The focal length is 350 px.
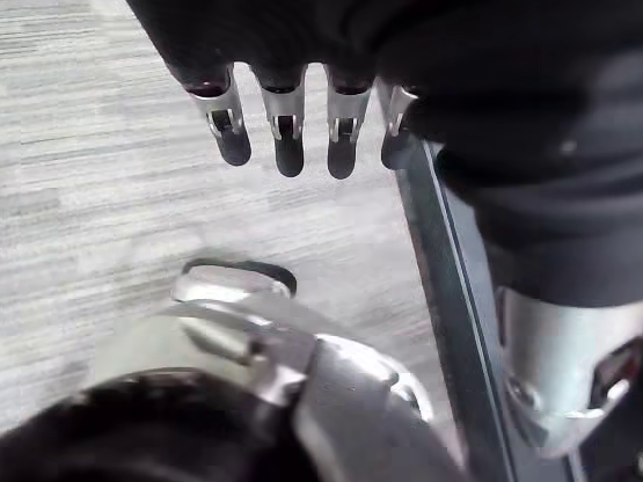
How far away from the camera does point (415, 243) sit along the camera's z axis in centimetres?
60.7

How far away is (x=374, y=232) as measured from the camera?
591mm

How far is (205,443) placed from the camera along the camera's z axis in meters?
0.106

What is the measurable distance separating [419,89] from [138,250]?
527 mm

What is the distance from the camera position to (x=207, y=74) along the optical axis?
11.9cm

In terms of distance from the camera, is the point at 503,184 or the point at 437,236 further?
the point at 437,236

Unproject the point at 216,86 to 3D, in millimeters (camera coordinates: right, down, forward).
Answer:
(-39, -57, 133)

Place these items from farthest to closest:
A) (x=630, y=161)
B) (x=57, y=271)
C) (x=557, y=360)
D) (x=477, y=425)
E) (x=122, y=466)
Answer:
(x=477, y=425)
(x=57, y=271)
(x=122, y=466)
(x=557, y=360)
(x=630, y=161)

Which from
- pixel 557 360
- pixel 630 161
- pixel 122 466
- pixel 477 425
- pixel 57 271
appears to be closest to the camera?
pixel 630 161

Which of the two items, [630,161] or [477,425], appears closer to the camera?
[630,161]

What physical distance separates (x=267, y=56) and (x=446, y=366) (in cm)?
61.0

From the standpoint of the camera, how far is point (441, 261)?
59.0cm

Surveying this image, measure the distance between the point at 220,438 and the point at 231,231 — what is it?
452 millimetres

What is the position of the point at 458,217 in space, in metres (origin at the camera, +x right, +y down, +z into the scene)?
(0.206, -0.036, 0.525)

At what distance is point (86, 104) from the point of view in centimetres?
51.5

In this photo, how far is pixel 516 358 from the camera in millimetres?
77

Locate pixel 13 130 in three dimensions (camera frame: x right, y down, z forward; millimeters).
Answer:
(-426, -152, 494)

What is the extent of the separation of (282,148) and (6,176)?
1.692 ft

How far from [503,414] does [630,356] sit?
0.565 meters

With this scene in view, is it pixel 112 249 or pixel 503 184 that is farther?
pixel 112 249

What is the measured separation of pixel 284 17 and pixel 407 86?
3.4cm

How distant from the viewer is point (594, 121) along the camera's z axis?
4.6 centimetres

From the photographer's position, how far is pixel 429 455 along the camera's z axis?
0.410 ft
